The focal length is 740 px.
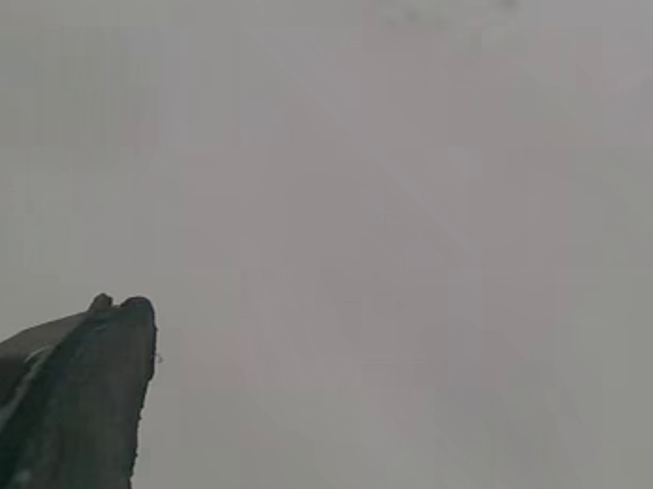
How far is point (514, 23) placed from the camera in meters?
0.250

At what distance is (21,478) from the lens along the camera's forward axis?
6.2cm

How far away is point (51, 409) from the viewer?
2.69 inches

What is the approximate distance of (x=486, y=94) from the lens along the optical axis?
0.235 meters

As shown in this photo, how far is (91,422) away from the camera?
7.7cm

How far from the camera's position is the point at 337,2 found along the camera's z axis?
25.1 centimetres

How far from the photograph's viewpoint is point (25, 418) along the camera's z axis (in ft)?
0.214
